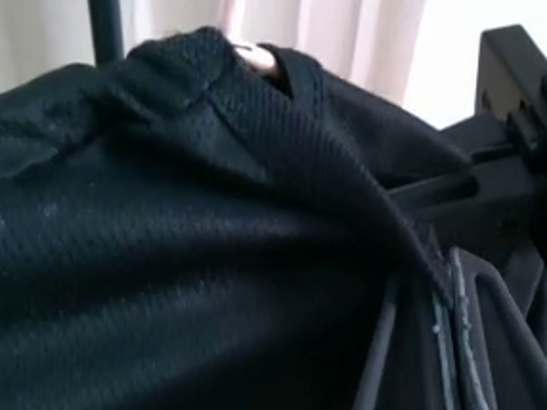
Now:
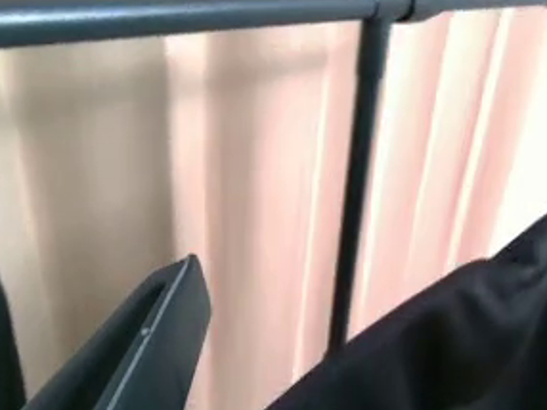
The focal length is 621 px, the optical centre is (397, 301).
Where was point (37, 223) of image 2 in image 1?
out of view
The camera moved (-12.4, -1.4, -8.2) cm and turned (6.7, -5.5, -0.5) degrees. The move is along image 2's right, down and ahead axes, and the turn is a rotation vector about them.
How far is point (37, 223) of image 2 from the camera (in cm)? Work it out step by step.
Match in image 1: out of view, so can't triangulate
Depth ≈ 52.6 cm
